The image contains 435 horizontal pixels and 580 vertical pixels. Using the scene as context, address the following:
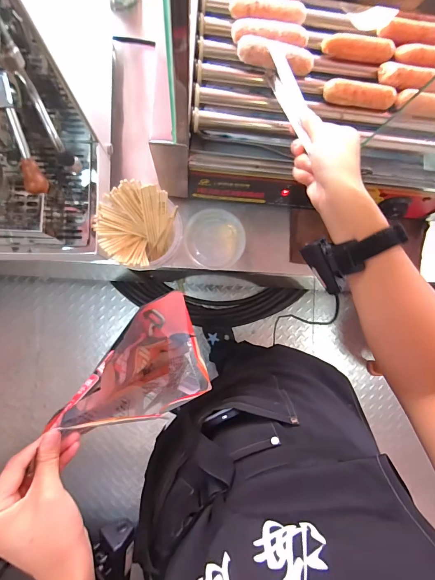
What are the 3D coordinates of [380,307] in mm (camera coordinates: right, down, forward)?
(168, 18, 325)

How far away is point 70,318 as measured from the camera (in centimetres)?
131.9

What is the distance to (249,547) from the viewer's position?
0.218 meters

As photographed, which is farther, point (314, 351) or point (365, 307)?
point (314, 351)

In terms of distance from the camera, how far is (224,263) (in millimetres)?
637

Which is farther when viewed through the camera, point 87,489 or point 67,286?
point 67,286

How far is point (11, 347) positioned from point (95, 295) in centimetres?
40.0

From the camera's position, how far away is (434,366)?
0.958ft

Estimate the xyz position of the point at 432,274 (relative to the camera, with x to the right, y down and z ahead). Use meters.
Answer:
(0.458, -0.034, 0.671)

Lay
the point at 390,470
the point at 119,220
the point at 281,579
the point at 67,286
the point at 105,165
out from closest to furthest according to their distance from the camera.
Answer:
the point at 281,579
the point at 390,470
the point at 119,220
the point at 105,165
the point at 67,286

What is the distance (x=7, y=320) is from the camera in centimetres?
130.8

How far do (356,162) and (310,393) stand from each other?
1.049 feet

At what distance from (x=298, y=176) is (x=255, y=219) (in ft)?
0.854

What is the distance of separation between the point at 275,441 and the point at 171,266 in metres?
0.360

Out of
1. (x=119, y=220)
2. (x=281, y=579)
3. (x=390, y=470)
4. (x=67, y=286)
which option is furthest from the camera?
(x=67, y=286)

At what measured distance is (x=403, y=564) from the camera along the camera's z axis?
0.173 metres

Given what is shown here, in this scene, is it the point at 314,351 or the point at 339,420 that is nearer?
the point at 339,420

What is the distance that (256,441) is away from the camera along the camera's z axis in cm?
38.4

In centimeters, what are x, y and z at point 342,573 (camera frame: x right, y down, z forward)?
(7.1, 16.1, 17.9)

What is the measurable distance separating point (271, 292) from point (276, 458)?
3.394 ft

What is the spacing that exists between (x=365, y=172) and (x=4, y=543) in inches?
24.04

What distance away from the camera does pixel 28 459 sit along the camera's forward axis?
29.1cm

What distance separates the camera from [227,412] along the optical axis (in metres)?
0.415
